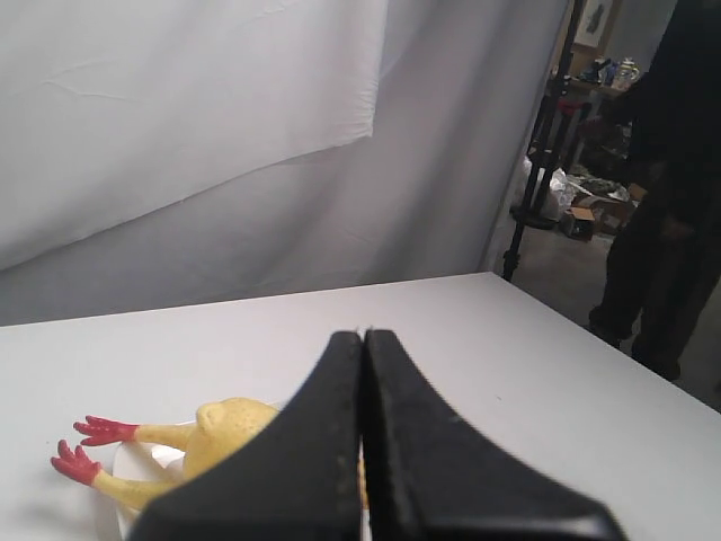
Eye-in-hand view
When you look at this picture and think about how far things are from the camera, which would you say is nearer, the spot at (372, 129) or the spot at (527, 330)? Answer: the spot at (527, 330)
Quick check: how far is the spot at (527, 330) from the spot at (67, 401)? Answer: 616 mm
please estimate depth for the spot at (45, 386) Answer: 529 mm
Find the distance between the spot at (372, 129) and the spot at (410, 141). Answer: 141 mm
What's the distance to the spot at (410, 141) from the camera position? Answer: 1116 mm
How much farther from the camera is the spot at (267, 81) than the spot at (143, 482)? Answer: 459 mm
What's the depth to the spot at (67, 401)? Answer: 517 mm
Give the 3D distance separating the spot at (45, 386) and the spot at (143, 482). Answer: 188 mm
